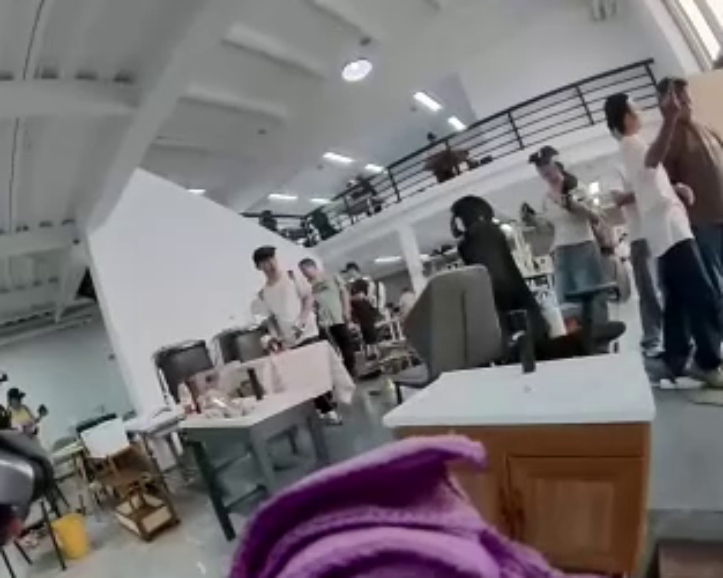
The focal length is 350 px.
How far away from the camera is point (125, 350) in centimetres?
282.8

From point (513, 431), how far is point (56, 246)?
419.8 centimetres

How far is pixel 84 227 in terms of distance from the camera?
290.1 centimetres

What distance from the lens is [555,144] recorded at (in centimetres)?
598.0

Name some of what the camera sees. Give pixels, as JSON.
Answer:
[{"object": "purple cloth", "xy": [356, 539]}]

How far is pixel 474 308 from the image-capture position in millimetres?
1533

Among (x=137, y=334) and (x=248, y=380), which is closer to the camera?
(x=248, y=380)

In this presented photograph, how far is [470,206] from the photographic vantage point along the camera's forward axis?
1.738 metres

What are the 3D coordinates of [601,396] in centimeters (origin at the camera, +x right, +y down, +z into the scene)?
(54.8, 20.3, 71.0)

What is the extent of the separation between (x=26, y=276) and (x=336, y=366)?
14.141ft

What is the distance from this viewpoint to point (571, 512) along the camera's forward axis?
662 millimetres

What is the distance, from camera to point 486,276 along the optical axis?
1.561 metres

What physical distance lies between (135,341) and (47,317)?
2797 mm

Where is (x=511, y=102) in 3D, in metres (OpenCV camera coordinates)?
(2.683, -3.368, 6.214)

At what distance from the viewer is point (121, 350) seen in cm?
279.1

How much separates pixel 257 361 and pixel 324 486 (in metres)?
2.216

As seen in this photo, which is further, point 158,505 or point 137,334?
point 137,334

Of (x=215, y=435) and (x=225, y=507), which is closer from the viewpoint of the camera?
(x=215, y=435)
